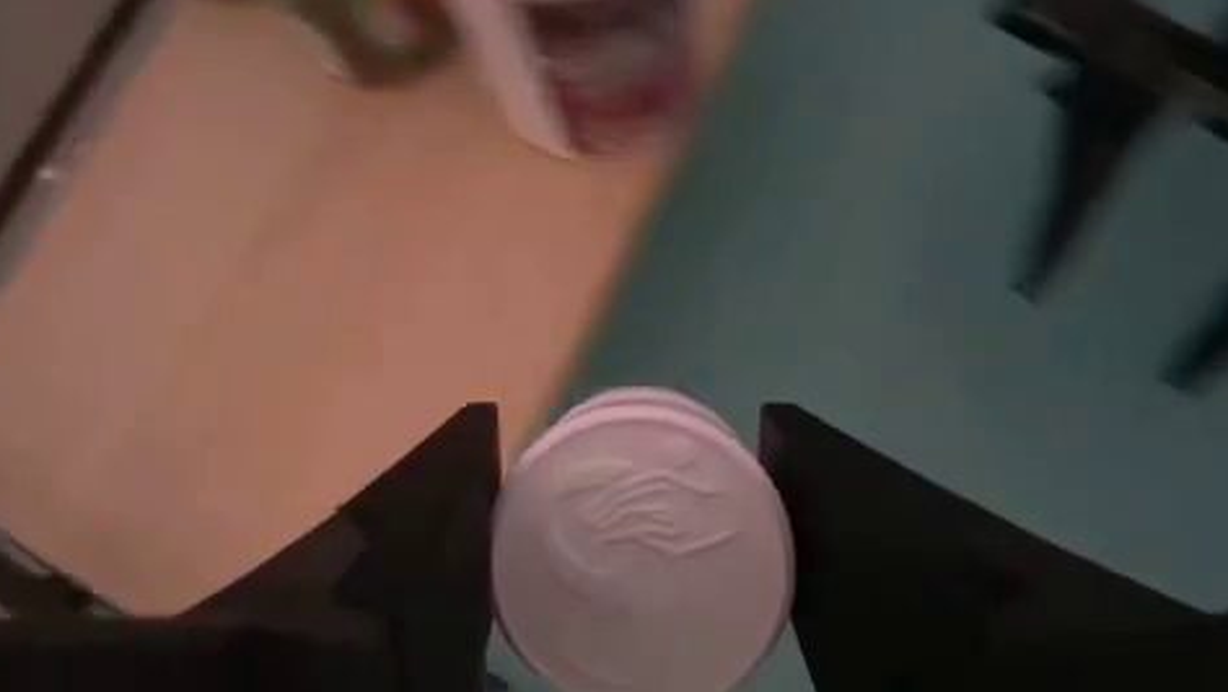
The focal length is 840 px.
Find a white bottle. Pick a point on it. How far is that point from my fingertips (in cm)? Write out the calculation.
Where the fingertips would meet: at (634, 447), depth ≈ 11.0 cm
White bottle: at (643, 548), depth ≈ 8.3 cm
Forward = object depth - fingertip depth = 8.3 - 11.0 = -2.7 cm
Right of the fingertips ≈ -0.1 cm
Down from the fingertips ≈ 0.5 cm
Straight-line distance = √(forward² + right² + down²) = √((-2.7)² + (-0.1)² + 0.5²) = 2.7 cm
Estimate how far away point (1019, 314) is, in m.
0.366
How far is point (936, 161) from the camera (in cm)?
39.1
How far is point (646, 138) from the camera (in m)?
0.253
